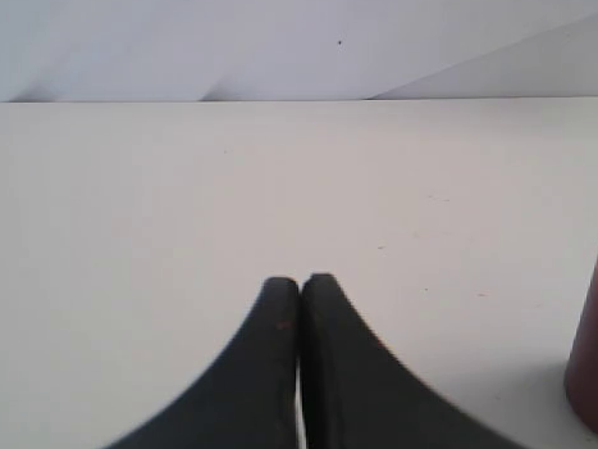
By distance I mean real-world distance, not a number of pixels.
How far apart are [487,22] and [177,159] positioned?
0.320 meters

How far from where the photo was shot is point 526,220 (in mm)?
467

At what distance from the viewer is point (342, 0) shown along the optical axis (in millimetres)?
580

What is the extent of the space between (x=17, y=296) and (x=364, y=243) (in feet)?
0.769

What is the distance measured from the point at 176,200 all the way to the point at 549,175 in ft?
0.994

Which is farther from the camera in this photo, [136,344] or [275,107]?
[275,107]

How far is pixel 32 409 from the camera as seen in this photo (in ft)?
1.125

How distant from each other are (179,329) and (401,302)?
0.137 metres

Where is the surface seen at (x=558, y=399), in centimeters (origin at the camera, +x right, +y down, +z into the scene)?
(13.4, 9.0, 33.7)

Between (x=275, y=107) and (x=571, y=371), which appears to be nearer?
(x=571, y=371)

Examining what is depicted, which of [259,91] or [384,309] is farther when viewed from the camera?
[259,91]

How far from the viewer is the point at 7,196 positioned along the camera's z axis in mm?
519

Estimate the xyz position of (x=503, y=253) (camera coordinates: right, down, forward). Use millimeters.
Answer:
(140, 19, 437)

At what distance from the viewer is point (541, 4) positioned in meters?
0.584

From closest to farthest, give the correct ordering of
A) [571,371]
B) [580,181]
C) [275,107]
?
[571,371]
[580,181]
[275,107]

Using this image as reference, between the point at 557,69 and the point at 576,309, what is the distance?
1.084ft

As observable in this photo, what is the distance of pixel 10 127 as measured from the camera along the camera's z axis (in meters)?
0.624

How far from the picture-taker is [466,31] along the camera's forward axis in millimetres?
599

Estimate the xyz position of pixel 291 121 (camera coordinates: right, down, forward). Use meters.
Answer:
(-0.008, -0.101, 0.614)

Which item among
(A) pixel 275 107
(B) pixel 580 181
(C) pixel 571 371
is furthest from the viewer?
(A) pixel 275 107

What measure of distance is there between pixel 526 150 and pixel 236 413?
0.523 m

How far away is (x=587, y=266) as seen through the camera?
422 millimetres

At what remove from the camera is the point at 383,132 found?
587 mm
